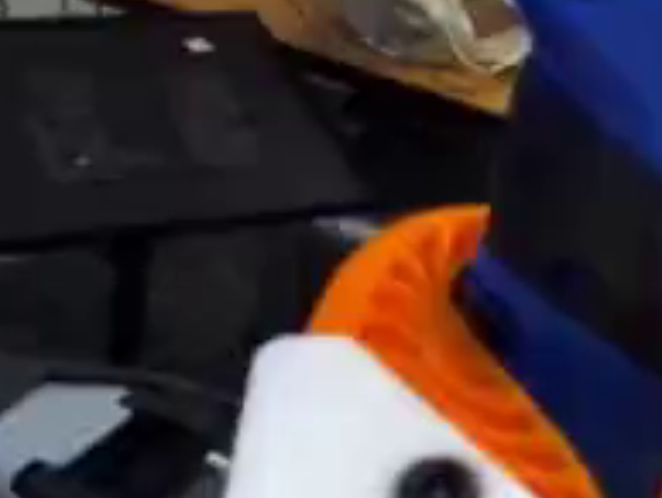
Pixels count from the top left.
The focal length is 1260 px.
(1) Estimate the distance from the camera to the surface at (94, 187).
Solution: Approximately 0.9 m.
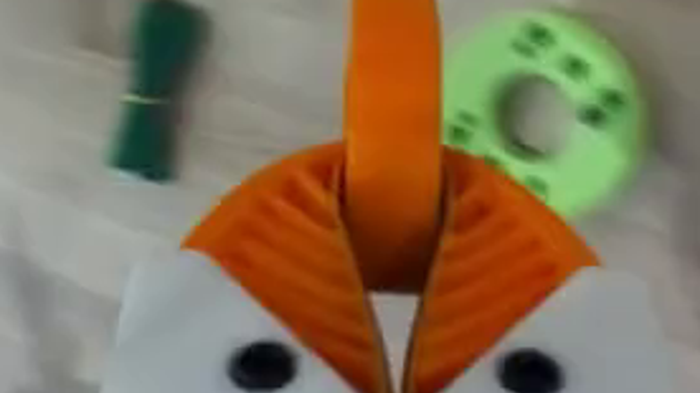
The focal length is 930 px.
(2) Estimate the distance from the camera to the surface at (528, 16).
Solution: Approximately 0.4 m.
